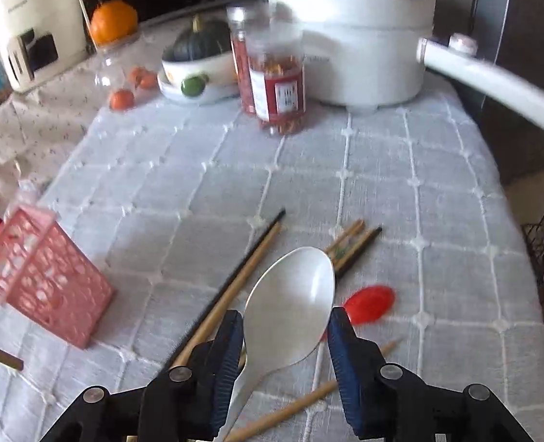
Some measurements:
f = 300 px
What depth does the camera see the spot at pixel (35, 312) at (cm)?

Approximately 15.5 cm.

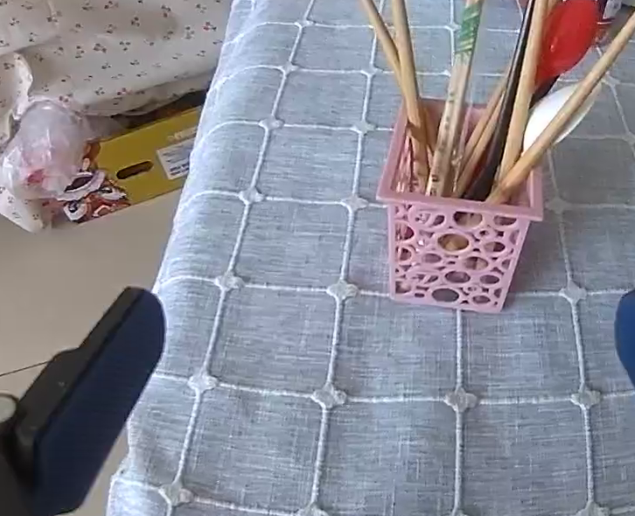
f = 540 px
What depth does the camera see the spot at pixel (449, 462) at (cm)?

Approximately 26.4 cm.

